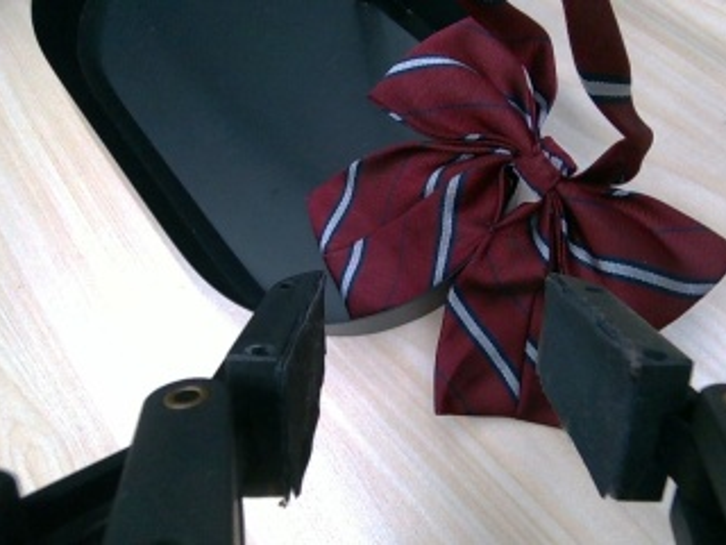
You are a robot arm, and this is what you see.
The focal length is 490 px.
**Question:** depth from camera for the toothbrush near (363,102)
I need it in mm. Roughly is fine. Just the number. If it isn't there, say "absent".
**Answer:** absent

**Question:** I want to know how far the tray near (187,126) is from the camera. I need it in mm. Roughly is fine. Just the number. If it isn't there, say "absent".
**Answer:** 257

